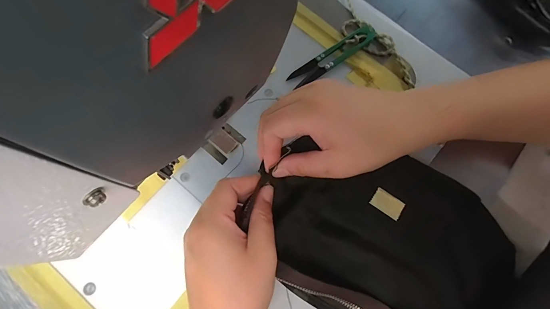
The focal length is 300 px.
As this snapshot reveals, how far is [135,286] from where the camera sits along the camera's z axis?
25.9 centimetres

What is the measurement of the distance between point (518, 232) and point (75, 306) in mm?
406

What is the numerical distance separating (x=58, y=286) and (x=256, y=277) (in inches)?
6.90

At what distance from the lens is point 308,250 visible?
10.08 inches

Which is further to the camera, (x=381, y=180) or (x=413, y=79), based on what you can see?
(x=413, y=79)

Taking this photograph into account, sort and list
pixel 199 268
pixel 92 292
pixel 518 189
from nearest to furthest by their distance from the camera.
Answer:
pixel 199 268 → pixel 92 292 → pixel 518 189

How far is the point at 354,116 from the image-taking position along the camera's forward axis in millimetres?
205

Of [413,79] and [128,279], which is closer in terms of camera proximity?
[128,279]

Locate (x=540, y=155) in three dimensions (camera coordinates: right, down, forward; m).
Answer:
(0.286, 0.001, 0.310)

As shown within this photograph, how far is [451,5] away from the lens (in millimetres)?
343

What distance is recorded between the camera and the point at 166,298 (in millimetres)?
257

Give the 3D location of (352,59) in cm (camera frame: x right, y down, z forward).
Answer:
(8.4, -10.2, 31.6)

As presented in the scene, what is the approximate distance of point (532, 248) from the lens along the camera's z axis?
280mm

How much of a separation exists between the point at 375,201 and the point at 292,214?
0.260 ft

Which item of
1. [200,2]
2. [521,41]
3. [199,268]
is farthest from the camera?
[521,41]

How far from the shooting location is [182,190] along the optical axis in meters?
0.279

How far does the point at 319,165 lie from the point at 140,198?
167 millimetres

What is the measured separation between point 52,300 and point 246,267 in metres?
0.173

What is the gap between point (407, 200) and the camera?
0.275m

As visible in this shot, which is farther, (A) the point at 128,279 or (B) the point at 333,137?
(A) the point at 128,279

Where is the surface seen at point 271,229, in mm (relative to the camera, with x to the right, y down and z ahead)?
(-2, 56, 227)

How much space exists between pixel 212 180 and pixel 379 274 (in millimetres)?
170

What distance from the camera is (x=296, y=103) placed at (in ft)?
0.684
